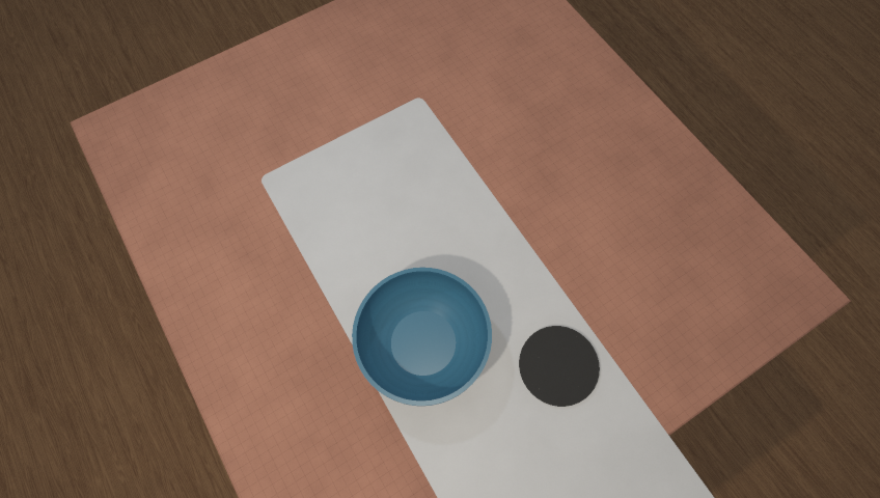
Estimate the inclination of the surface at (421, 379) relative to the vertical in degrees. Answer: 60
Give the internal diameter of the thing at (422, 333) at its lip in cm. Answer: 13.2
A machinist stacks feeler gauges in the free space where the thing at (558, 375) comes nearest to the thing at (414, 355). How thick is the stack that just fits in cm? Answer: 4.5
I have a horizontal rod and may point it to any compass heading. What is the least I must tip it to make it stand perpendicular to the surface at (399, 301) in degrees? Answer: 48
